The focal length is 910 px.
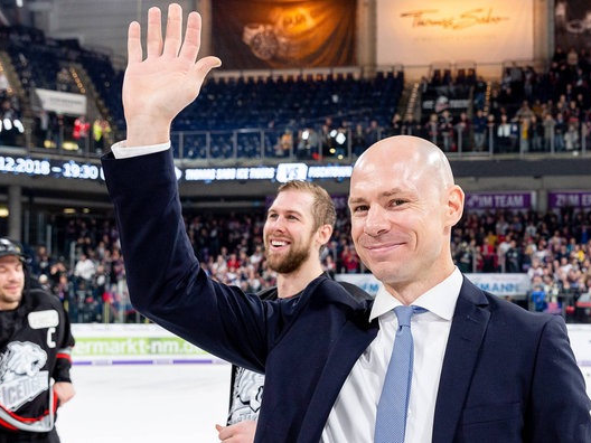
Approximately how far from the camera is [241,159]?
21230 millimetres

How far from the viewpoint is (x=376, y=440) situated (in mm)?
1581

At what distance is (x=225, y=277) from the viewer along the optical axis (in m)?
17.8

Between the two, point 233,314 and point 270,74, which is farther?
point 270,74

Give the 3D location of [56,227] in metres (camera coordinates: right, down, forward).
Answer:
(-5.71, 0.15, 21.43)

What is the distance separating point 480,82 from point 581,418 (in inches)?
1000

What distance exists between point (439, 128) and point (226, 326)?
60.0 feet

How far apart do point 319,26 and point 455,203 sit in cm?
2879

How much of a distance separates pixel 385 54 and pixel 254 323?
2837cm

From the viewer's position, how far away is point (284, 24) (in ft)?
99.3

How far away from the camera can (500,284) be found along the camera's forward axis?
17.4 meters

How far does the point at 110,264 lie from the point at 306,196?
1653 cm

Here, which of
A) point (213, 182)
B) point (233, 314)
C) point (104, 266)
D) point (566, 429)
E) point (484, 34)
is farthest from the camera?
point (484, 34)

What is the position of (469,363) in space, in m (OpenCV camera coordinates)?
(0.30, 0.24, 1.57)

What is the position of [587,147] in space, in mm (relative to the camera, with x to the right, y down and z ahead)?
(6253, -1598, 19727)

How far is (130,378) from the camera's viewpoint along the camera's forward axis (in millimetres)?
11754

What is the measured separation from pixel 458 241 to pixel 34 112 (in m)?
10.2

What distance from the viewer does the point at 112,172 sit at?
1.63m

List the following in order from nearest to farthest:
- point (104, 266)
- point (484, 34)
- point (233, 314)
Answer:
point (233, 314) < point (104, 266) < point (484, 34)

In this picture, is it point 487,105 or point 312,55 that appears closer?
point 487,105

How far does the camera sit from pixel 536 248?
1979cm

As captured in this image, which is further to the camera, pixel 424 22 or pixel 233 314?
pixel 424 22

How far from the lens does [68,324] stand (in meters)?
4.74
